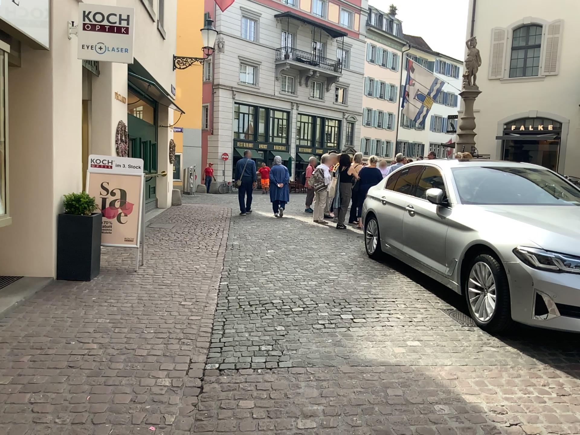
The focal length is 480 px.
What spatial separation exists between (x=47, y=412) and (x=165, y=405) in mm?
595

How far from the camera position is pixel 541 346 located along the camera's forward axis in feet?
11.4

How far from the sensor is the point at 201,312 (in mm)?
4230

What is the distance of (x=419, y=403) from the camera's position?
2.70 meters

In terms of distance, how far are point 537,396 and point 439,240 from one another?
2114mm

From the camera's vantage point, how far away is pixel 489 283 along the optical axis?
383 cm

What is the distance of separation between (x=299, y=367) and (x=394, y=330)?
3.43ft

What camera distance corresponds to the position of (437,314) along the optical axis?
4.27 metres

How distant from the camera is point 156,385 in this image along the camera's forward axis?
9.45 feet

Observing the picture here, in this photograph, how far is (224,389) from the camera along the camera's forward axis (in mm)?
2852

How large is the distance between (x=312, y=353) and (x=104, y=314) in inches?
71.7

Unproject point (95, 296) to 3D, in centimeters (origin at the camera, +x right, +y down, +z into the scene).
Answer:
(-178, 74, 451)

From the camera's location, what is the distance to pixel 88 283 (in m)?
4.97

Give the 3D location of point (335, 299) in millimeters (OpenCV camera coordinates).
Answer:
(486, 790, 4680)

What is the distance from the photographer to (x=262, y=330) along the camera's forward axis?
3818 mm

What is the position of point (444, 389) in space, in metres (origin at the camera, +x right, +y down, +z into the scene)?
(0.94, 1.02, 2.86)
